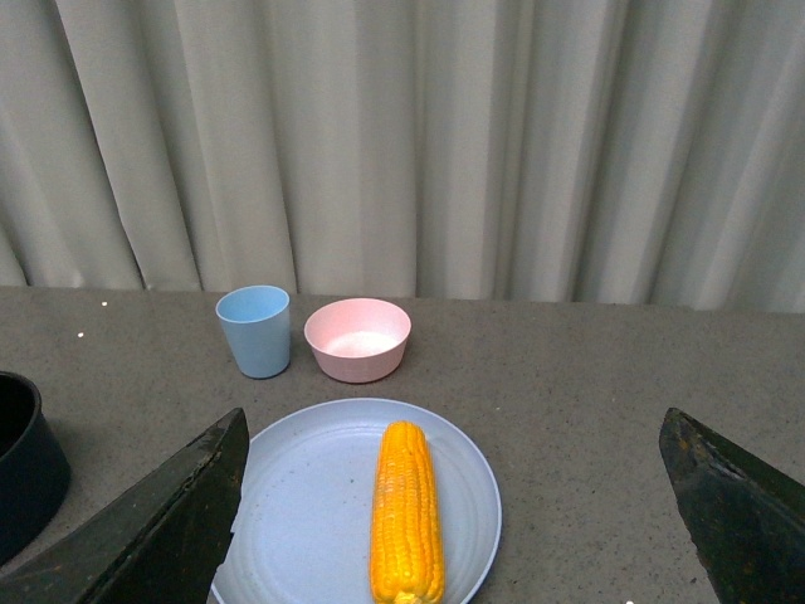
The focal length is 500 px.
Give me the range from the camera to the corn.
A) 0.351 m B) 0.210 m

A

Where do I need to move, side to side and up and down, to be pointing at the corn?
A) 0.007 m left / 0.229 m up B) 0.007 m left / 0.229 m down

B

